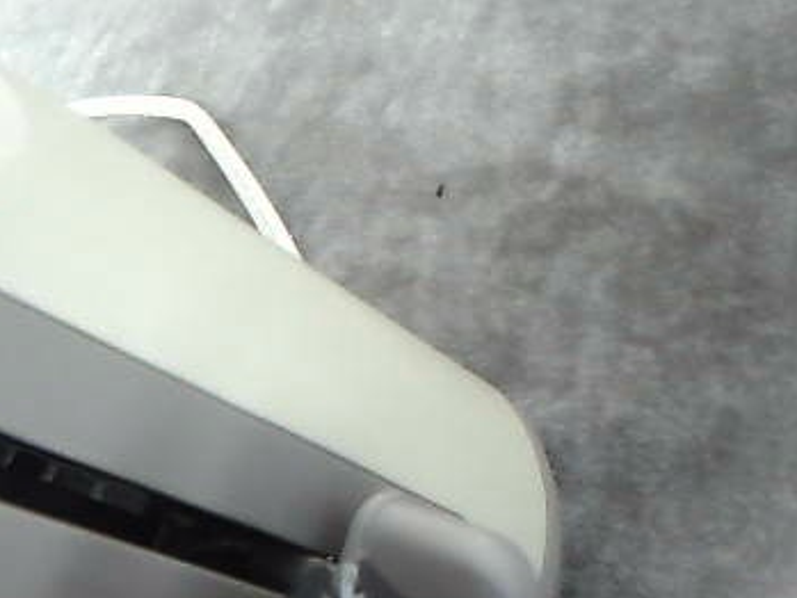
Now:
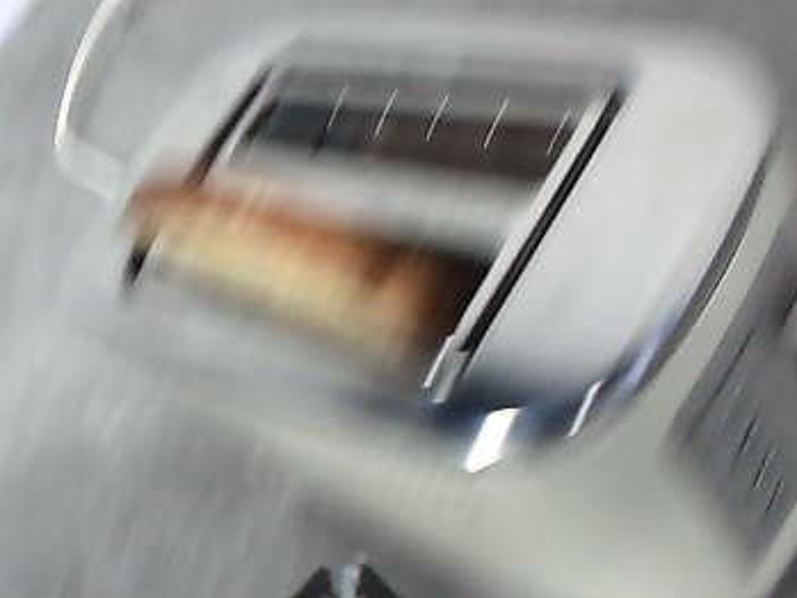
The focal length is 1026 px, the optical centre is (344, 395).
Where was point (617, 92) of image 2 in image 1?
out of view
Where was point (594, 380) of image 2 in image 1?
out of view
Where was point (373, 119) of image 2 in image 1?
out of view
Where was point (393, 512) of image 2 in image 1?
out of view
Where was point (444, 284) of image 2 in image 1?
out of view
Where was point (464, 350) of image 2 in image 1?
out of view
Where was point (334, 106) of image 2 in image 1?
out of view
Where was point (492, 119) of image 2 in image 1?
out of view
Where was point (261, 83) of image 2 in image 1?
out of view
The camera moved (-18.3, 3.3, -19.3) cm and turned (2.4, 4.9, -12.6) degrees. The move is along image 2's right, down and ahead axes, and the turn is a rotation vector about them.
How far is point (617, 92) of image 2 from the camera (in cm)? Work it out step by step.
Same point in image 1: out of view, so can't triangulate
Depth by eye ~ 30.0 cm
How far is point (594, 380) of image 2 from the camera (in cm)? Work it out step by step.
Same point in image 1: out of view, so can't triangulate
Depth by eye ~ 25.9 cm
